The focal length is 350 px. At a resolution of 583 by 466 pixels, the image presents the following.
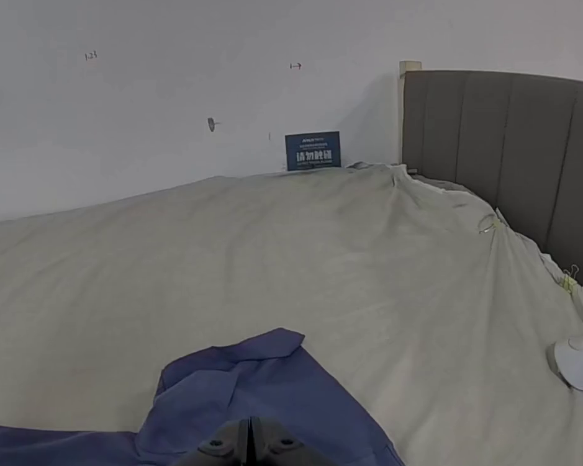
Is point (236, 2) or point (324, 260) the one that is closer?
point (324, 260)

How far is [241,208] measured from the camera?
782mm

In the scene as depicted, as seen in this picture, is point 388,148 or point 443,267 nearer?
point 443,267

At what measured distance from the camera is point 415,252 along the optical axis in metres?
0.533

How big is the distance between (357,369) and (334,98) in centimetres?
91.2

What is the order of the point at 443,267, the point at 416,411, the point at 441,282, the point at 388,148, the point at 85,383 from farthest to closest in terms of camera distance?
the point at 388,148 > the point at 443,267 > the point at 441,282 > the point at 85,383 > the point at 416,411

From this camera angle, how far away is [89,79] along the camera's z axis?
890mm

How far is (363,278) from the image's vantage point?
0.483 meters

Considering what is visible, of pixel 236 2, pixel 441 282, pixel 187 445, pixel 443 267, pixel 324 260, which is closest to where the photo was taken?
pixel 187 445

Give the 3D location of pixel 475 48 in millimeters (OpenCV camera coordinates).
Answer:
(660, -663, 1052)

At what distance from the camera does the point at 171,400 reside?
29.8 centimetres

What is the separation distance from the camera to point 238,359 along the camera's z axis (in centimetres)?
35.3

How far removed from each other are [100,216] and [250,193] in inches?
15.44

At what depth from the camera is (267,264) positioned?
54.0 cm

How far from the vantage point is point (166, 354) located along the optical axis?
367 millimetres

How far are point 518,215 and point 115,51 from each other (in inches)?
42.96

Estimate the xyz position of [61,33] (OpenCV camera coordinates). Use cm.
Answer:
(-66.6, -62.9, 81.0)

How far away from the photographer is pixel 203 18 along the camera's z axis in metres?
0.894

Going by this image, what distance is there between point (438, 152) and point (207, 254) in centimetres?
60.6

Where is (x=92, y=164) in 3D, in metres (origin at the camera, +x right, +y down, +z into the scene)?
(-0.619, -0.229, 0.988)

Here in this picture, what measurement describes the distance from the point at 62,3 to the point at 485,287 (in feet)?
4.132

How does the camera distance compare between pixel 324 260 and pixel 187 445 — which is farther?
pixel 324 260

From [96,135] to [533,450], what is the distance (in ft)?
3.946
